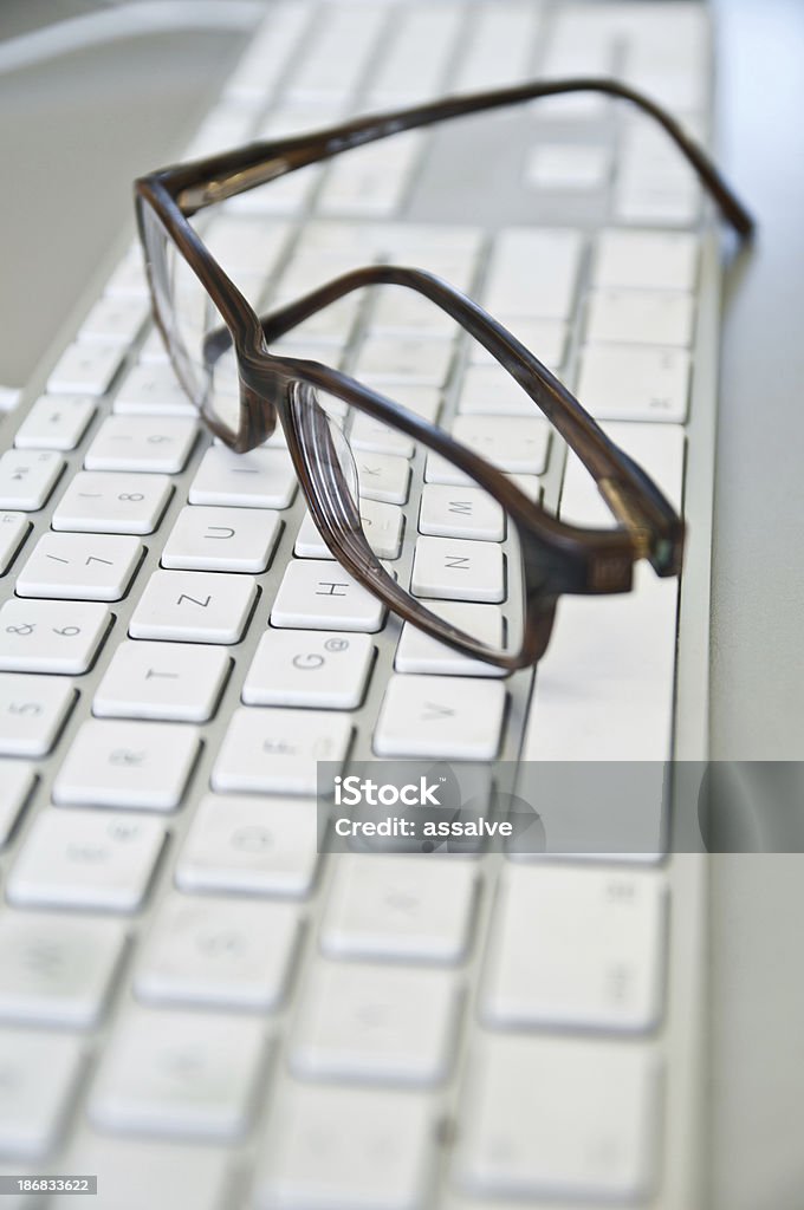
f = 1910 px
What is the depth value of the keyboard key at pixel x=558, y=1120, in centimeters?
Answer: About 19.5 cm.
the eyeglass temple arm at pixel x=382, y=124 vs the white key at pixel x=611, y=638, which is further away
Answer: It would be the eyeglass temple arm.
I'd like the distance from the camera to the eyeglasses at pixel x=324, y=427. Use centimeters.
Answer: That's 25.9 cm.
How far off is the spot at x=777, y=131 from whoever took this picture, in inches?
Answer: 14.9 in from the camera.
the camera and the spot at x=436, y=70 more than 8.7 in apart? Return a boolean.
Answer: True
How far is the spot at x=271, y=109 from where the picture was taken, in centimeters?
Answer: 38.0 cm from the camera.
